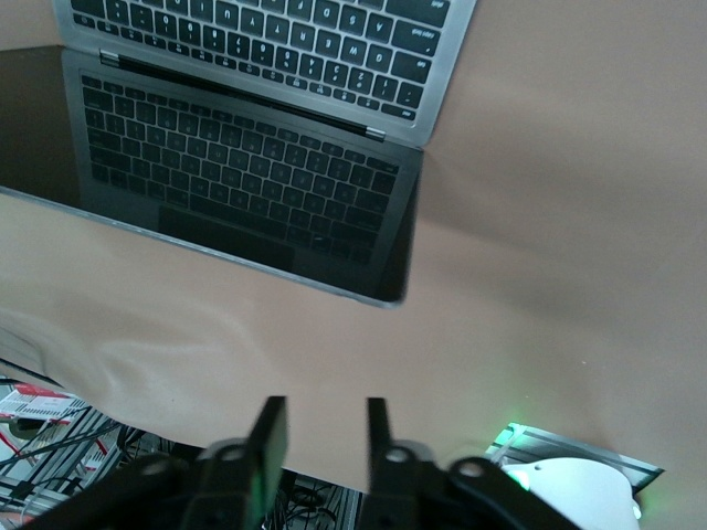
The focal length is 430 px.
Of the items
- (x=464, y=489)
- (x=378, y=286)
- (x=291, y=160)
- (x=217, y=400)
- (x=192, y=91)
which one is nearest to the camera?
(x=464, y=489)

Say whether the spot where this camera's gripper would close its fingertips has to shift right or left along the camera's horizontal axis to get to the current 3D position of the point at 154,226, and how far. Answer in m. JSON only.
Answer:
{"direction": "left", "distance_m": 0.081}

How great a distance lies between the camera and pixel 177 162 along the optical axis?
0.243 metres

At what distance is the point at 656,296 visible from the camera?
0.383 meters

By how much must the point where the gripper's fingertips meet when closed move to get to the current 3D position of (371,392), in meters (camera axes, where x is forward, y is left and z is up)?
(0.361, -0.030, -0.095)

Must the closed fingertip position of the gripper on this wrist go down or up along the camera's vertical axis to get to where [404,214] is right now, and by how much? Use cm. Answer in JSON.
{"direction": "up", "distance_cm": 9.0}

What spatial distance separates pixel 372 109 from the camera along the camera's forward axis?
325mm

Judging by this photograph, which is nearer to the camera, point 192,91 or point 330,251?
point 330,251

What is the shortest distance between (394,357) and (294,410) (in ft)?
0.592

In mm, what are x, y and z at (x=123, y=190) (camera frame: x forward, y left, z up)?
(210, 115, 38)

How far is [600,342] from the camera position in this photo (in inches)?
16.65

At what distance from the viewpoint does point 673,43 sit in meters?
0.276

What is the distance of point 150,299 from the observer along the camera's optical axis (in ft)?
1.628

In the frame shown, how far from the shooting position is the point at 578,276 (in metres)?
0.385

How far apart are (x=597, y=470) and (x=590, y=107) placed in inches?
16.81

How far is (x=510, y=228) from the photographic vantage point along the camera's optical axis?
36.9 centimetres

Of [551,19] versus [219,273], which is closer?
[551,19]

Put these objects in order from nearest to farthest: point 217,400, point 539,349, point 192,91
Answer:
point 192,91
point 539,349
point 217,400

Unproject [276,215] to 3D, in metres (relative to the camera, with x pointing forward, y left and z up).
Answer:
(0.223, 0.041, 0.027)

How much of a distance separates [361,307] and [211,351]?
0.214 m

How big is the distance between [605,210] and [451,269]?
5.38 inches

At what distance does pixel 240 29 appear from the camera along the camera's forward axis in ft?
1.008

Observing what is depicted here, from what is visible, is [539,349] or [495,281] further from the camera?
[539,349]

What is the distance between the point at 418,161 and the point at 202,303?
0.993ft

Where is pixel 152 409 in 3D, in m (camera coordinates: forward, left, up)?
(0.631, 0.302, -0.212)

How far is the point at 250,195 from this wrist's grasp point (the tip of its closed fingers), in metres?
0.129

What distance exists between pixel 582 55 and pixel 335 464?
0.588m
